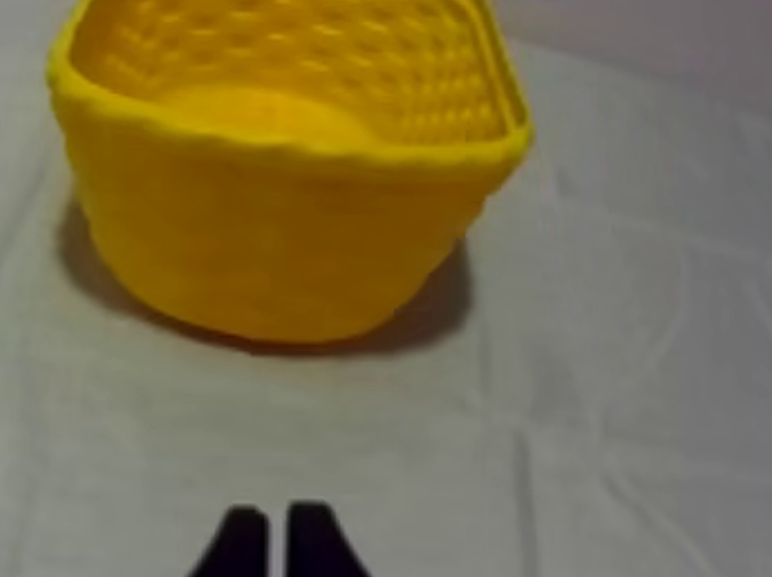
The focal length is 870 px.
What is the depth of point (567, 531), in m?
0.304
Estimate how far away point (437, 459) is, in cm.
31.6
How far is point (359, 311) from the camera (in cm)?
32.9
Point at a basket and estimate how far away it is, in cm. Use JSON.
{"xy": [289, 103], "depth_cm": 44.3}
